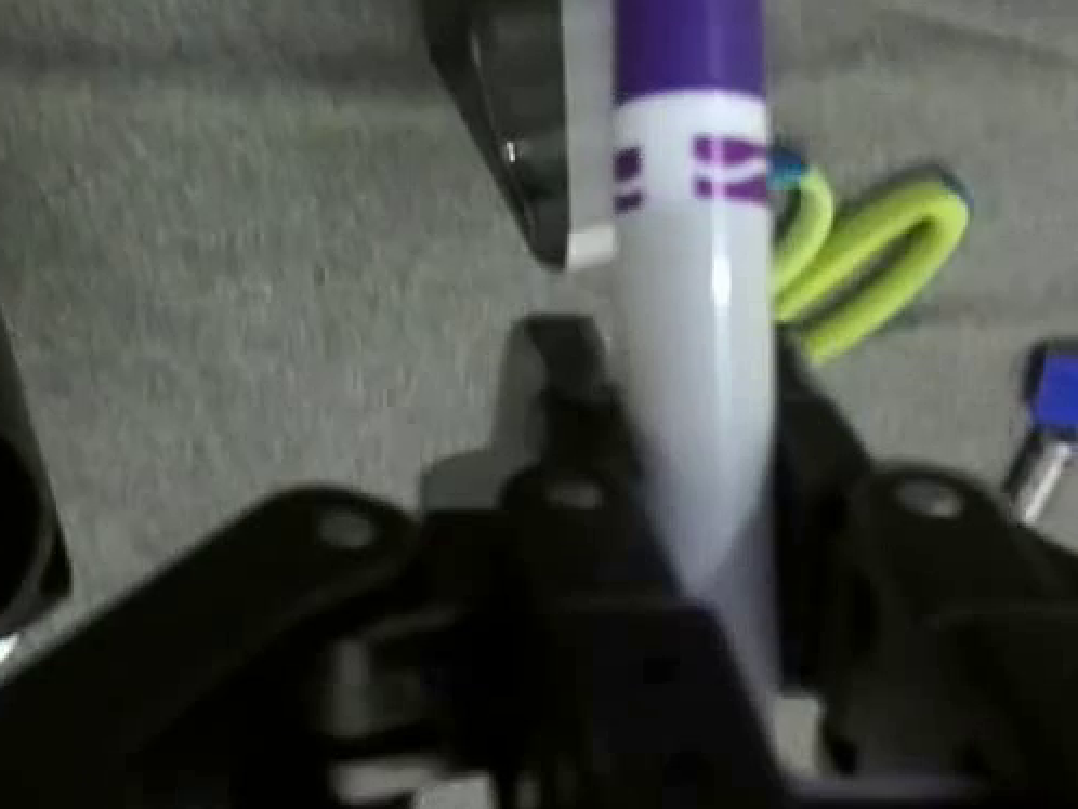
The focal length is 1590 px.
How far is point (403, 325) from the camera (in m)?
0.409
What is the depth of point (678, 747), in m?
0.091
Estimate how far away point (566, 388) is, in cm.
15.2
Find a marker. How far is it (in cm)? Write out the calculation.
Pixel: (698, 362)
Endpoints: (615, 169), (768, 165)
Apparent size = √((768 - 615)² + (169 - 165)²) = 153 px
Real size ≈ 1.4 cm
Depth = focal length × real size / apparent size = 1590 × 1.4 / 153 = 14.5 cm
